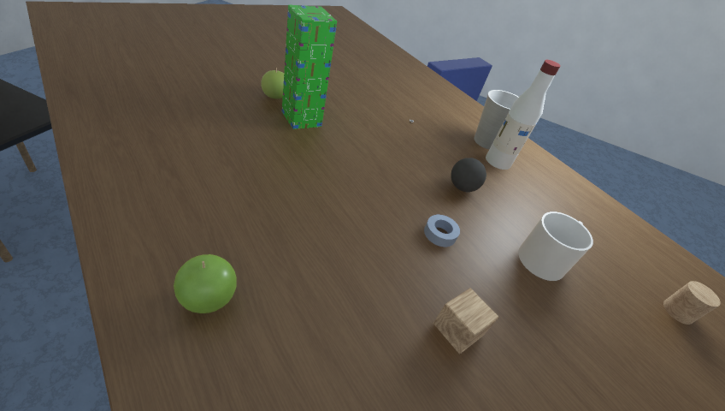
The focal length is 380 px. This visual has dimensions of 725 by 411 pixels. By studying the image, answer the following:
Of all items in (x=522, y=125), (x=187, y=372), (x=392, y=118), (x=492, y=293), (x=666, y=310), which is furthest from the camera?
(x=392, y=118)

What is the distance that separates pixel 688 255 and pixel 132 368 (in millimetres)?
958

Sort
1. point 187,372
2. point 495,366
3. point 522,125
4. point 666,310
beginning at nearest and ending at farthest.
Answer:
point 187,372 → point 495,366 → point 666,310 → point 522,125

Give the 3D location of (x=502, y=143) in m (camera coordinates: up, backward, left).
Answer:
(0.132, -0.804, -0.299)

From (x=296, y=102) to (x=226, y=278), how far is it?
0.42m

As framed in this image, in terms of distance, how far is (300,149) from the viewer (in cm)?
74.2

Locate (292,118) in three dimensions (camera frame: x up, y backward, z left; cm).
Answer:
(17.8, -77.4, 14.3)

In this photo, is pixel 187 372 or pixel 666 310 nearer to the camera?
pixel 187 372

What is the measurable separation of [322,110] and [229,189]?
0.28m

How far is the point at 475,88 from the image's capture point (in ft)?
7.69

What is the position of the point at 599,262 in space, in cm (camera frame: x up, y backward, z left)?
(-10.2, -67.8, -42.7)

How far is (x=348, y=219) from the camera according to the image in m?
0.63

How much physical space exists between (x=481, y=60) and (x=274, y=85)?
6.091 ft

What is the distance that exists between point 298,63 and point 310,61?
24 mm

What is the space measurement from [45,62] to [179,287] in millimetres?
696

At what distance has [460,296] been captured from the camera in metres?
0.49

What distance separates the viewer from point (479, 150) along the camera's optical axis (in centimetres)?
87.8

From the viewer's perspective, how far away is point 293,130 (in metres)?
0.79

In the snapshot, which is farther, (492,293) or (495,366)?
(492,293)

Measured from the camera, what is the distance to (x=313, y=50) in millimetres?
687

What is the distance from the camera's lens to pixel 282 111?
82.2cm

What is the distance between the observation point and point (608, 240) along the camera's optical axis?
2.394 feet

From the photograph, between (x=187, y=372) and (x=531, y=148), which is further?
(x=531, y=148)
